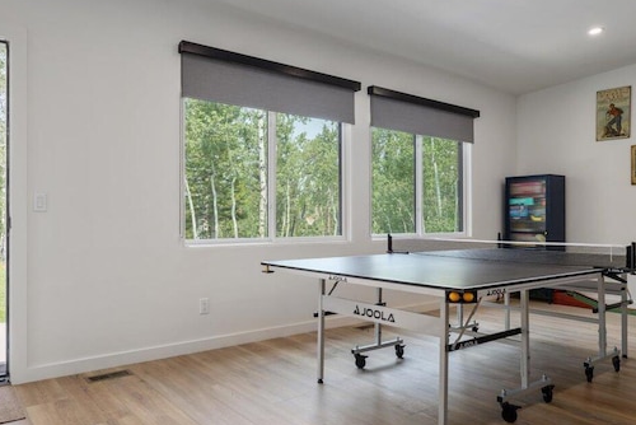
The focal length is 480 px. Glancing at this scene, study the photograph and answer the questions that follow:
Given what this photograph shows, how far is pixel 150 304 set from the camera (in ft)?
11.8

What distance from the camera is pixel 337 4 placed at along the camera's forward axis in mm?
4065

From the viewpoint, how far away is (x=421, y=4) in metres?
4.17

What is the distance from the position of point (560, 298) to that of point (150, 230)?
5.09 metres

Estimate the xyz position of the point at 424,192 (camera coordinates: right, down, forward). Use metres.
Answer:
(1.30, -0.24, 6.05)

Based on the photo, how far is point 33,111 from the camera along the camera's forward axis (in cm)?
314

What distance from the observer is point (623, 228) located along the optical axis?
19.9 ft

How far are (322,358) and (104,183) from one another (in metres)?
1.98

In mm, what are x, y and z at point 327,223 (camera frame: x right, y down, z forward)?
(93, 114, 4935)

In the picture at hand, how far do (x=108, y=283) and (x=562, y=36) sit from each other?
4840 millimetres

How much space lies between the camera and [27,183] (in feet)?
10.1

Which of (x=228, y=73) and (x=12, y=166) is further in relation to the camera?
(x=228, y=73)

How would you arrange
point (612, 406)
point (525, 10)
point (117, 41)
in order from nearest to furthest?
point (612, 406)
point (117, 41)
point (525, 10)

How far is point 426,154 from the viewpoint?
609 cm

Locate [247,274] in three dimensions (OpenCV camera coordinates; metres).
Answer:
(-0.62, 0.54, 4.17)

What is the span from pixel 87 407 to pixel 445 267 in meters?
2.23

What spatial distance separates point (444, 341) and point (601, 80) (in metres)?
5.38

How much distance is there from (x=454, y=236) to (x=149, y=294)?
4.12 meters

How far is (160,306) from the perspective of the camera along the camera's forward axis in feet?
12.0

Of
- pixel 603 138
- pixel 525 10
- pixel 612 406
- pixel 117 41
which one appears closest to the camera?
pixel 612 406

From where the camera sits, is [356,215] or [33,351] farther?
[356,215]

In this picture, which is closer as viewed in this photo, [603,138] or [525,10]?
[525,10]

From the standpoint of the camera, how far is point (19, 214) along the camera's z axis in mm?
3050
